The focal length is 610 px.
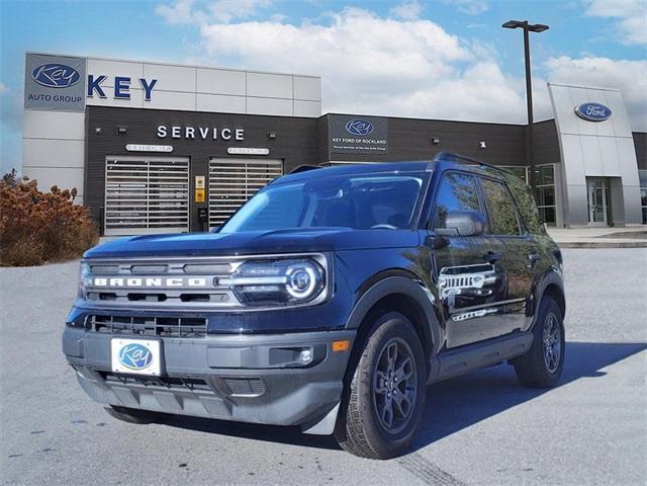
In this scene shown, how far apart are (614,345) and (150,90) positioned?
28.8m

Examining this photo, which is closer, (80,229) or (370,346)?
(370,346)

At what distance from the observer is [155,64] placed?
31844 mm

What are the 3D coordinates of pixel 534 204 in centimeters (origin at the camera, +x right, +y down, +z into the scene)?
(213, -39, 620)

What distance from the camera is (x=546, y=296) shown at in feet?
18.6

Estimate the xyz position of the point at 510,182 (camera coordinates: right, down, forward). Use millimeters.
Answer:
(1761, -568, 5785)

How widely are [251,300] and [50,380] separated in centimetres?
352

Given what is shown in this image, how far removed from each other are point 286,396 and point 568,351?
5.03 m

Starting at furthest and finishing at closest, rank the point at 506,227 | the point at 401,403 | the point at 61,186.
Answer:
the point at 61,186 → the point at 506,227 → the point at 401,403

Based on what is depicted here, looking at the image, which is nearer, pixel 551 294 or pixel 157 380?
pixel 157 380

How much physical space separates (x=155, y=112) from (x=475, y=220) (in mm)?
25768

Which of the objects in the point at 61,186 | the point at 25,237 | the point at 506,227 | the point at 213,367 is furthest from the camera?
the point at 61,186

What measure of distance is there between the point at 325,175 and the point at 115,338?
2.23 meters

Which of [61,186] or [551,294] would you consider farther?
[61,186]

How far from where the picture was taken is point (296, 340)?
3.19 metres

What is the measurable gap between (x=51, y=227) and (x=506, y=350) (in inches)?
590

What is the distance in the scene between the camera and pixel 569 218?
105 ft

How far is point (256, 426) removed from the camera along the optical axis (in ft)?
14.1

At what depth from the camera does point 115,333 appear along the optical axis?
3.50 meters

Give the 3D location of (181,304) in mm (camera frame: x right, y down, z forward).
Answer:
(-776, 334, 3350)

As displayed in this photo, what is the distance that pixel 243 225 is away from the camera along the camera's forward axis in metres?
4.93

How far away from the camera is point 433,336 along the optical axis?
3965 mm

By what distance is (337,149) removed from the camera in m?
29.5
